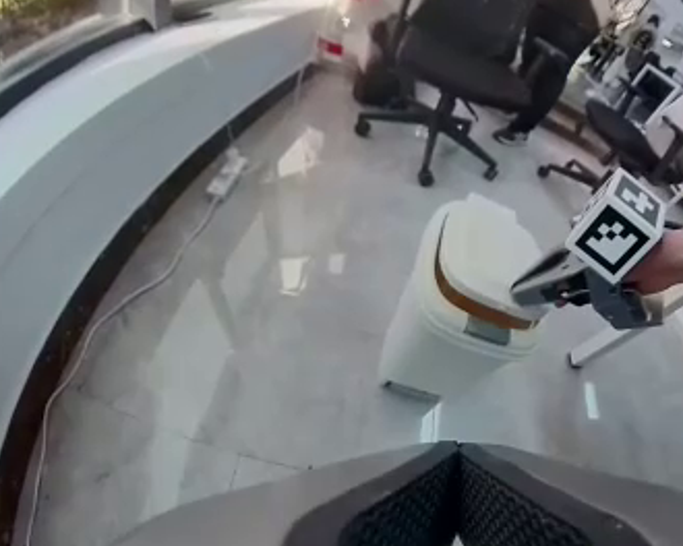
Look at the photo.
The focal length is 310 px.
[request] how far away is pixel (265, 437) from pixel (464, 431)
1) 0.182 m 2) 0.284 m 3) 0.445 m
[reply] 3) 0.445 m
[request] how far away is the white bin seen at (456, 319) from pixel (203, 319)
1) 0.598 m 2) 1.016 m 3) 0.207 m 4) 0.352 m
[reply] 1) 0.598 m
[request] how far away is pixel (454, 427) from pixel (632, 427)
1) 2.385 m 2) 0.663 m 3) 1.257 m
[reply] 2) 0.663 m
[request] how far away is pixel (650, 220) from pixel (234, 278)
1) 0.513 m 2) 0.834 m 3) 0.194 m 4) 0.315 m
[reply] 2) 0.834 m
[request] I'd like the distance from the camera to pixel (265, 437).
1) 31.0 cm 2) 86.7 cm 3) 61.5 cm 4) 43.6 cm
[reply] 3) 61.5 cm
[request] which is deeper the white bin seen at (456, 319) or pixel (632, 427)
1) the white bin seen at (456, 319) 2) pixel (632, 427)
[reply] 2) pixel (632, 427)
